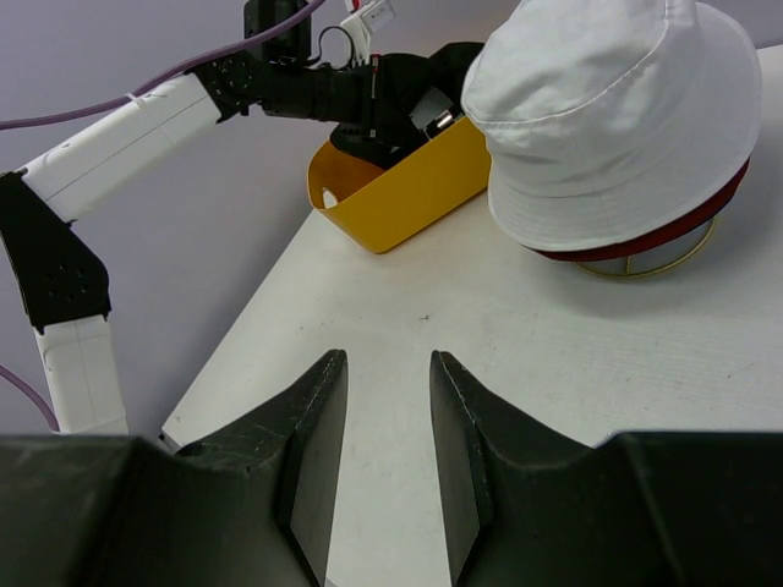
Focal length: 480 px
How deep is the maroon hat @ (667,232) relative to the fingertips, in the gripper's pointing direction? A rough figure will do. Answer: approx. 7 inches
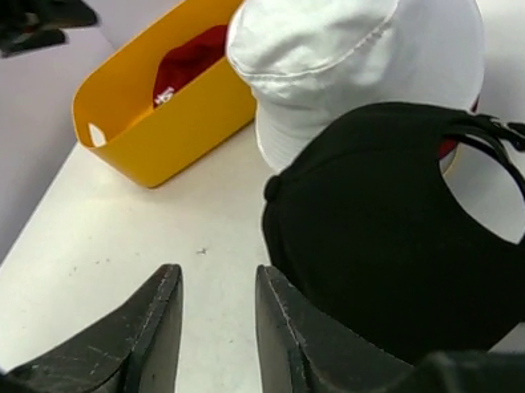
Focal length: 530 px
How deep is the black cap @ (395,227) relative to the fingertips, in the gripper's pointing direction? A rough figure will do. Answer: approx. 3 inches
